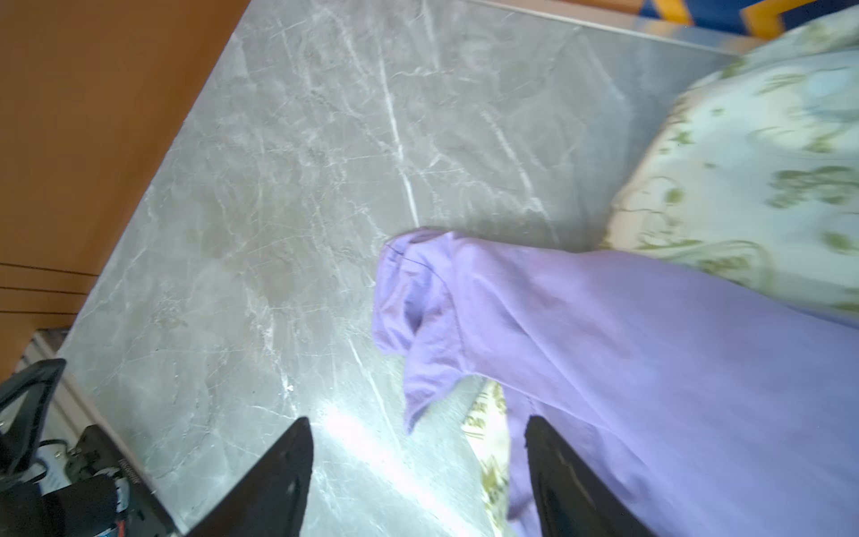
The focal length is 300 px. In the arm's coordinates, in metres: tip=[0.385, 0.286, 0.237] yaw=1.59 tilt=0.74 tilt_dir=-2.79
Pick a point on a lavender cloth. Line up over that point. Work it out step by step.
Lavender cloth: pixel (693, 385)
Spot straight below the gripper: (473, 369)
Gap right in the image ≈ 0.122 m
Gap up in the image ≈ 0.003 m
Image right, in the arm's axes = (cos(yaw), sin(yaw)) = (cos(1.59), sin(1.59)) = (-0.019, 1.000)
Image up, in the arm's axes = (-sin(yaw), cos(yaw)) = (-1.000, -0.019)
Move = gap right × image right + gap up × image up = 0.122 × (-0.019, 1.000) + 0.003 × (-1.000, -0.019) = (-0.005, 0.122) m
Goal = tip + move = (0.385, 0.286) + (-0.005, 0.122) = (0.380, 0.408) m
Length of the move = √((-0.005)² + 0.122²) = 0.122 m
Already lined up (within 0.02 m)? 0.122 ≥ 0.02, so no
